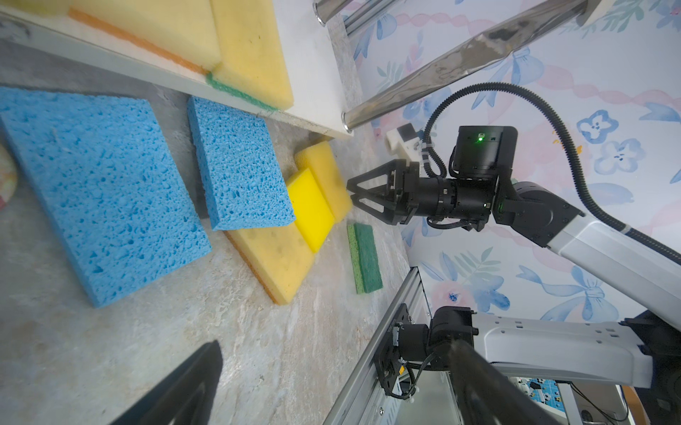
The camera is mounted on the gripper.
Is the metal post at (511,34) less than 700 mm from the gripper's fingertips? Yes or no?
yes
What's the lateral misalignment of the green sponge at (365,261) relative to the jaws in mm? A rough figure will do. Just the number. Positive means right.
58
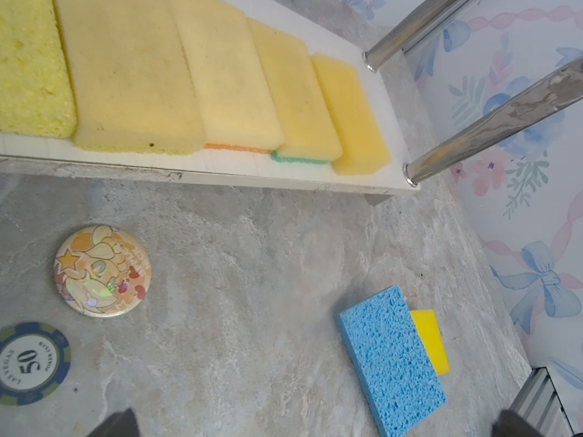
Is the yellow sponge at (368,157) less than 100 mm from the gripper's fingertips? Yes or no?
no
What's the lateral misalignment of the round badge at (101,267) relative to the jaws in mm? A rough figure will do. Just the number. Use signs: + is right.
-135
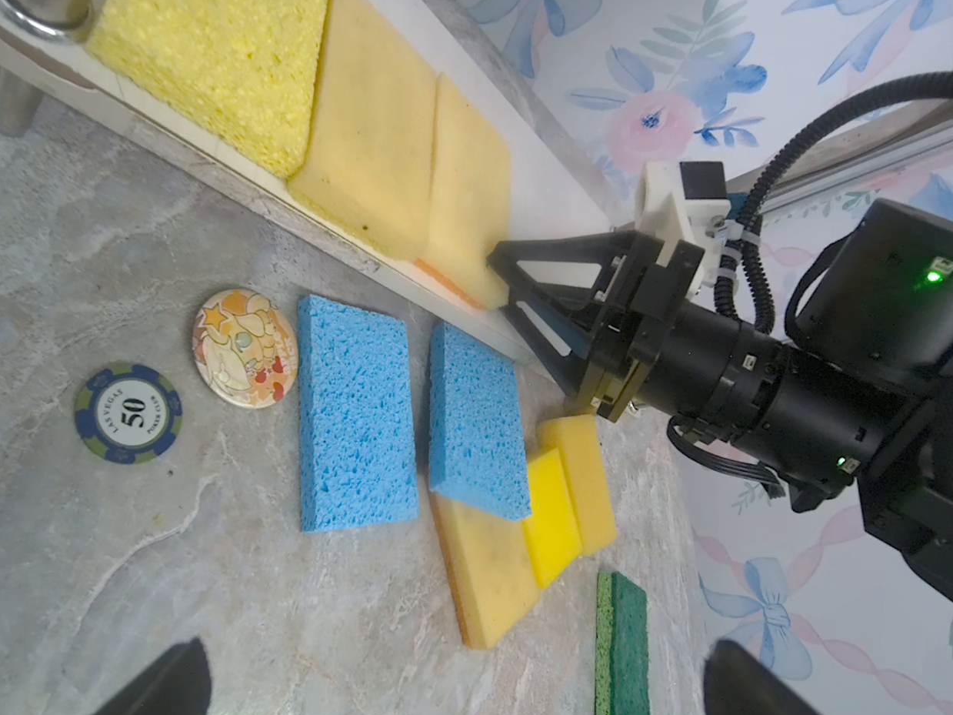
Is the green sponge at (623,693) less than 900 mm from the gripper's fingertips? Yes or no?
yes
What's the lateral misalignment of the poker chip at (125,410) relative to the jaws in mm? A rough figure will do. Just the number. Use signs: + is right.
-135
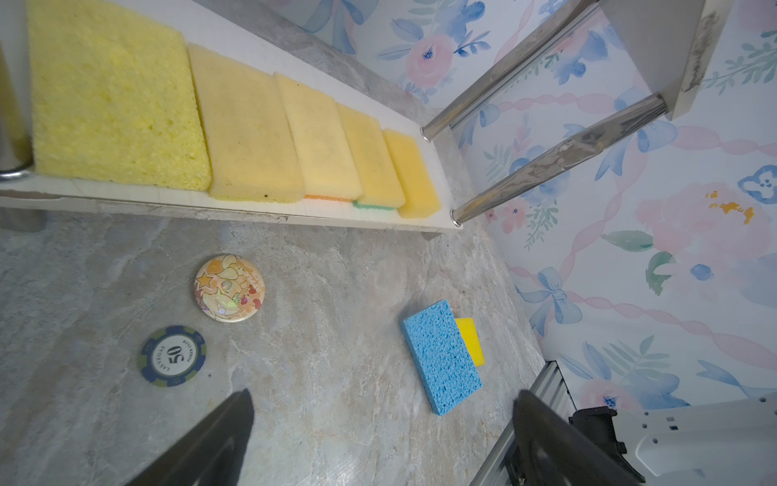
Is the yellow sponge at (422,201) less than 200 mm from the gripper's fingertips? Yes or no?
no
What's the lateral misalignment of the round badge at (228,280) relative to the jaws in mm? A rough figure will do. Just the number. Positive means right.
-133
